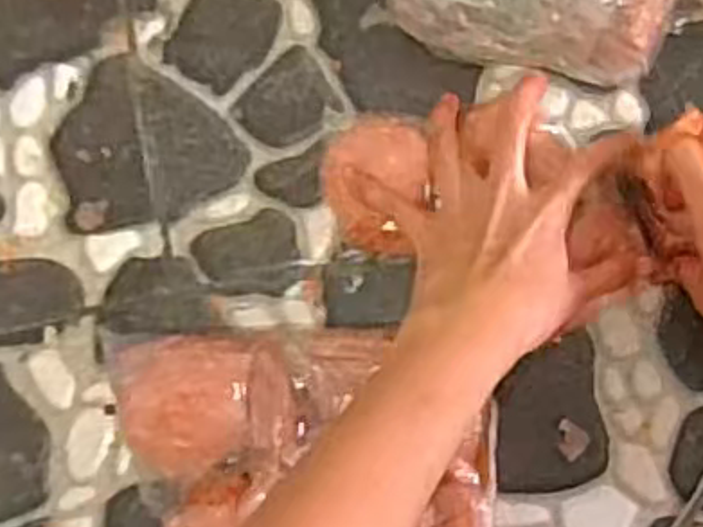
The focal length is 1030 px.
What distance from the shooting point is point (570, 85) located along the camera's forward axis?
53.2cm

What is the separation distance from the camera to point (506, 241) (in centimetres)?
45.2

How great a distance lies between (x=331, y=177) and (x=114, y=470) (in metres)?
0.180

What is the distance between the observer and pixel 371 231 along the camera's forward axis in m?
0.521

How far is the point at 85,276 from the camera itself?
558mm

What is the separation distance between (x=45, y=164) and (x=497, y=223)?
239 millimetres

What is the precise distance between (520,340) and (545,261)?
4.8cm

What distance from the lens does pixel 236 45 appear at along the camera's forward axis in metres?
0.562

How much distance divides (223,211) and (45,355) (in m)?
0.111

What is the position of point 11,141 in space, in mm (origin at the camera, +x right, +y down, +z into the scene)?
(-161, -59, 570)

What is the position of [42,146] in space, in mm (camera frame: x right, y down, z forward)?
(-147, -57, 568)

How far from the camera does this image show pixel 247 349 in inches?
19.68

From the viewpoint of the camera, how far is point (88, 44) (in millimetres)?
573

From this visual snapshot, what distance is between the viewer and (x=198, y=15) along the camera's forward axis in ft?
1.864

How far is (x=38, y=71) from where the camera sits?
573 mm

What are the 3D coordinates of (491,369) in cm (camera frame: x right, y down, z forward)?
(5.8, 4.3, 41.0)

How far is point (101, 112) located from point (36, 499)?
196mm
